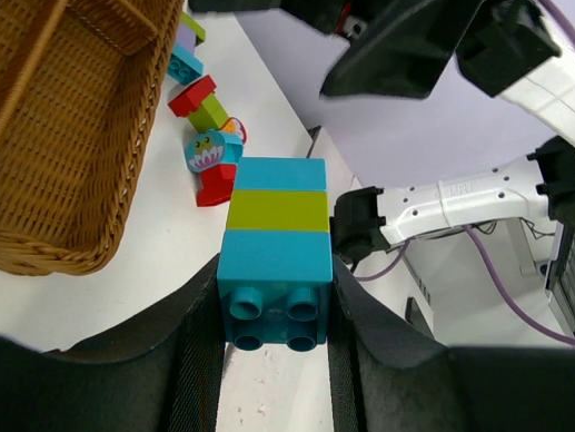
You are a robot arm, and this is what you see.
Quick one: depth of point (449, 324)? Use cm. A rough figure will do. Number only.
127

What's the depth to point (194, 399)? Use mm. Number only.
92

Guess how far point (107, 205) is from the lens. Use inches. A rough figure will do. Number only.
14

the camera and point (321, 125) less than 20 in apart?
No

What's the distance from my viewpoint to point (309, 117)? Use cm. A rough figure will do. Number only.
84

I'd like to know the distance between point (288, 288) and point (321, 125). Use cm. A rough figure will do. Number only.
76

